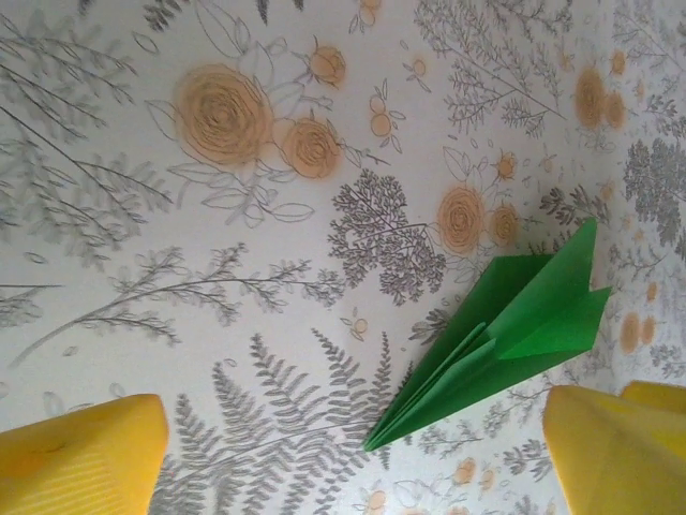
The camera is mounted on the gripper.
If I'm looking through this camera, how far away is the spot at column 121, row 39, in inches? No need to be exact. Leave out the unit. 6
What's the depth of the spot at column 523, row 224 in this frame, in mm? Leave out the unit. 285
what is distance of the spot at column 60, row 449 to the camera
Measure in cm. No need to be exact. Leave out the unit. 7
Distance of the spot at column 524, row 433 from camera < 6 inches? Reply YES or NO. NO
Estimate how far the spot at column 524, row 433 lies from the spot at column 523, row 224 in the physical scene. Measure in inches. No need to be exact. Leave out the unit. 6
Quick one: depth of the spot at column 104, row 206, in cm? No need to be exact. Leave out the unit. 15
